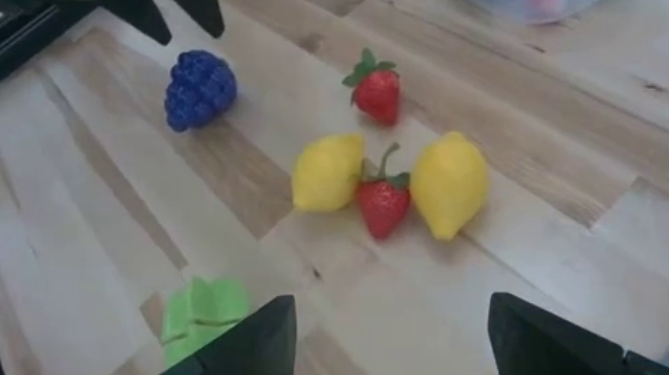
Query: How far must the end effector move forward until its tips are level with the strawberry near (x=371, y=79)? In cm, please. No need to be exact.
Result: Roughly 22 cm.
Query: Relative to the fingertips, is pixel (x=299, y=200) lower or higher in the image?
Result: Higher.
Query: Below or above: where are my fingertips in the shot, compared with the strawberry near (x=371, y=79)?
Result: Below.
